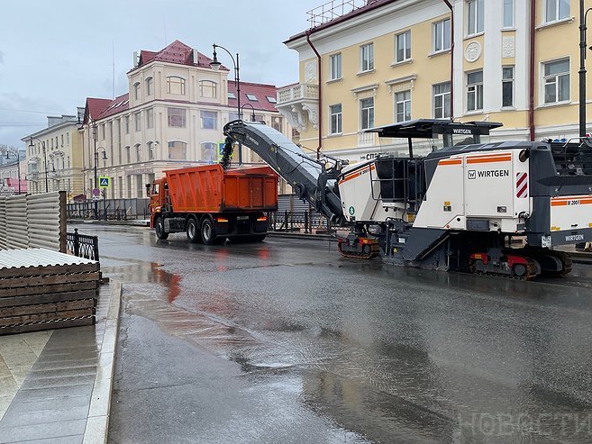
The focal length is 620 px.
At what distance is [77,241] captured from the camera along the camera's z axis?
44.8 ft

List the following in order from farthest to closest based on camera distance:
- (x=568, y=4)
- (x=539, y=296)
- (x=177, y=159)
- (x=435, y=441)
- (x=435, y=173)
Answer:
(x=177, y=159) → (x=568, y=4) → (x=435, y=173) → (x=539, y=296) → (x=435, y=441)

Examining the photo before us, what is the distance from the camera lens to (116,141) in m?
69.5

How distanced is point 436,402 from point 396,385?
21.6 inches

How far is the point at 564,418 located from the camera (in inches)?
183

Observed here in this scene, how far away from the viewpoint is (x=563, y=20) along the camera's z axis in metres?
21.5

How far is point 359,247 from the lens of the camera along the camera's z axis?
1558cm

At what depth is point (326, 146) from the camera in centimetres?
3148

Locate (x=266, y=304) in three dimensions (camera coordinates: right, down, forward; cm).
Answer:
(-46, 129, 969)

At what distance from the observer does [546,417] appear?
468 cm

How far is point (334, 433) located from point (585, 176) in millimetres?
8985

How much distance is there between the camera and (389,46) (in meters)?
27.7

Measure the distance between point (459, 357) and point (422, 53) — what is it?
21.8 metres

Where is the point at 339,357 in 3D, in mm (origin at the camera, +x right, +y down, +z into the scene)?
(458, 1431, 6564)

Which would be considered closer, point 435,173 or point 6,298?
point 6,298

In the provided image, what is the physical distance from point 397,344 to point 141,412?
316cm

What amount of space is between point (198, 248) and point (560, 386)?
659 inches

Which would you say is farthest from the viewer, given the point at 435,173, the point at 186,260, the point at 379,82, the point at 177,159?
the point at 177,159

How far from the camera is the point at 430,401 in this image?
5.10 meters

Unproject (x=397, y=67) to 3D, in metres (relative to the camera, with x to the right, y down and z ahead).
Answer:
(4.51, -6.82, 27.43)

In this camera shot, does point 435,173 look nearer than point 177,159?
Yes

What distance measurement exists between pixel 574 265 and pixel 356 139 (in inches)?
639
